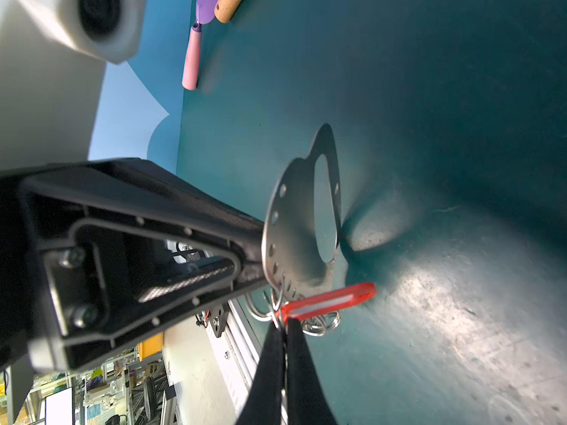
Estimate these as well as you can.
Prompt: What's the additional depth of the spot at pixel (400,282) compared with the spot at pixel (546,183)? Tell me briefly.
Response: 0.057 metres, approximately.

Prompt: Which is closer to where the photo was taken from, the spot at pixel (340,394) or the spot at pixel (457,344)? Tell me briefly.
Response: Going with the spot at pixel (457,344).

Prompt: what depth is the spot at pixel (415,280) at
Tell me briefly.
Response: 0.155 metres.

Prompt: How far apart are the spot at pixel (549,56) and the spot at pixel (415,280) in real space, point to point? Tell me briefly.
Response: About 0.121 metres, straight-line.

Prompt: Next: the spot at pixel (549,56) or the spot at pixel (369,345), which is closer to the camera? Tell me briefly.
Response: That's the spot at pixel (549,56).

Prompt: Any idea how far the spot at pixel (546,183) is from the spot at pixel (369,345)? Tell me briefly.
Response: Roughly 0.142 metres.

